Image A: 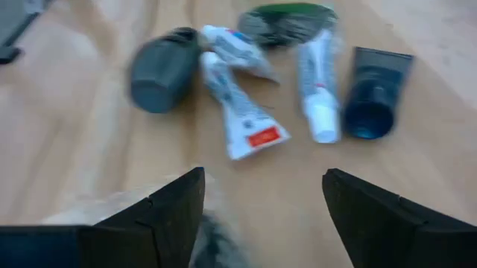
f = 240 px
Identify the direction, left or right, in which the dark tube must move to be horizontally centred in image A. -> left
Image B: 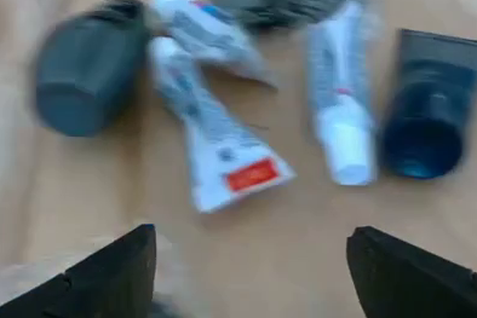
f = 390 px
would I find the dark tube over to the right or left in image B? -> right
